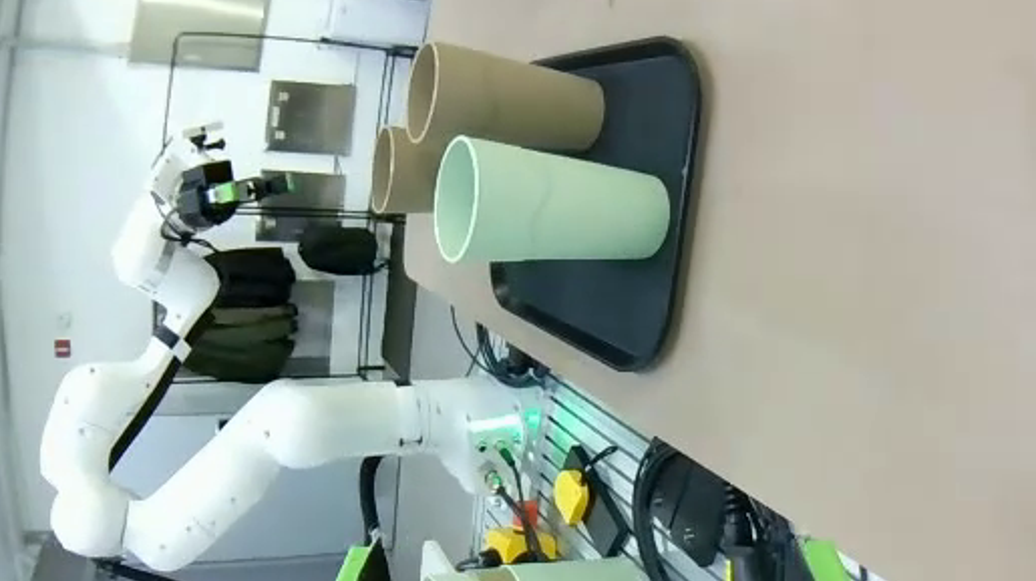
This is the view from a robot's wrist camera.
Prompt: What length does the mint cup at (513, 204) have? Use millimetres.
Response: About 173 mm

Prompt: Any idea how wide the mint cup at (513, 204) is? Use millimetres.
Response: About 72 mm

Prompt: Camera distance of the tray at (612, 308)? Use millimetres.
Response: About 610 mm

